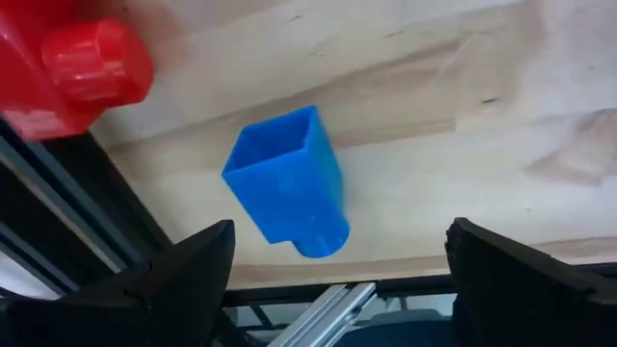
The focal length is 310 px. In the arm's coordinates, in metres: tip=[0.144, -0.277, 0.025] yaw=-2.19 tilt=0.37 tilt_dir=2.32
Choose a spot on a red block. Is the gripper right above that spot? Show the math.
Red block: pixel (71, 71)
Spot straight below the gripper: (340, 208)
Error right in the picture ≈ -0.082 m
Error up in the picture ≈ 0.050 m
Picture right, in the arm's axes = (cos(yaw), sin(yaw)) = (cos(-2.19), sin(-2.19)) = (-0.580, -0.814)
Picture up, in the arm's axes = (-sin(yaw), cos(yaw)) = (0.814, -0.580)
Move = error right · picture right + error up · picture up = -0.082 · (-0.580, -0.814) + 0.050 · (0.814, -0.580) = (0.088, 0.038) m
Target = tip + move = (0.144, -0.277) + (0.088, 0.038) = (0.232, -0.239) m
Distance to move = √(0.088² + 0.038²) = 0.096 m
Lined up (within 0.02 m)? 0.096 ≥ 0.02, so no
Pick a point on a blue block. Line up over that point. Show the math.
Blue block: pixel (287, 180)
Spot straight below the gripper: (340, 208)
Error right in the picture ≈ -0.019 m
Error up in the picture ≈ 0.016 m
Picture right, in the arm's axes = (cos(yaw), sin(yaw)) = (cos(-2.19), sin(-2.19)) = (-0.580, -0.814)
Picture up, in the arm's axes = (-sin(yaw), cos(yaw)) = (0.814, -0.580)
Move = error right · picture right + error up · picture up = -0.019 · (-0.580, -0.814) + 0.016 · (0.814, -0.580) = (0.024, 0.006) m
Target = tip + move = (0.144, -0.277) + (0.024, 0.006) = (0.168, -0.271) m
Distance to move = √(0.024² + 0.006²) = 0.025 m
Lined up already (within 0.02 m)? 0.025 ≥ 0.02, so no
